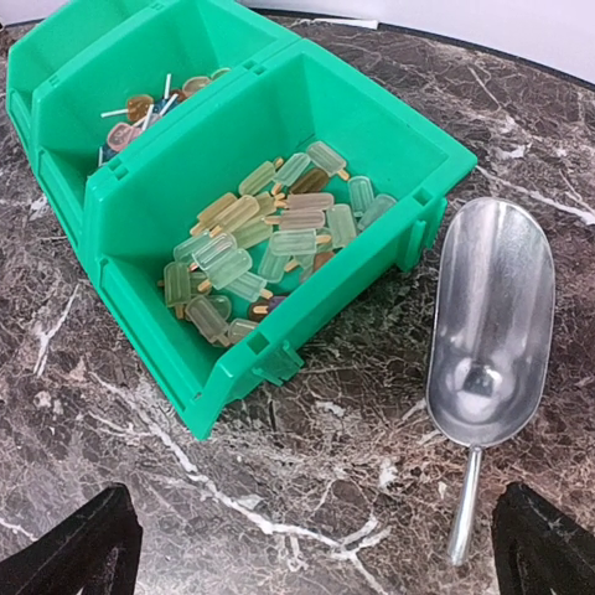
[request] Determine the displacement, expressed in the gripper frame, that brings the fingertips to the green three-compartment bin at <285, 96>. Reply in plain English.
[reply] Looks like 1.7 cm to the left, 9.5 cm up and 18.8 cm forward.
[request] The metal scoop at <495, 300>: nearer than 20 cm to the end effector's fingertips? (yes/no)
[reply] yes
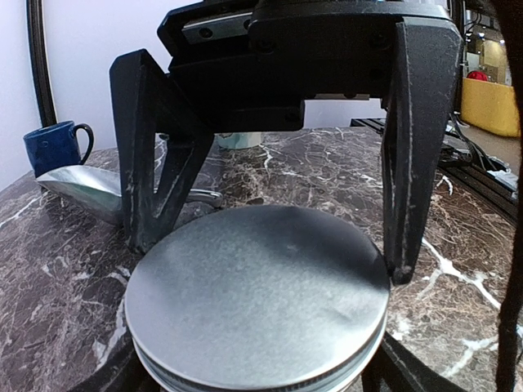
[request] Determine the displacement, expressed in the gripper frame, that brings the fingertips to the dark blue cup at <51, 146>. Reply in plain English.
[reply] Looks like 30.2 cm to the left, 2.0 cm up and 27.0 cm forward.
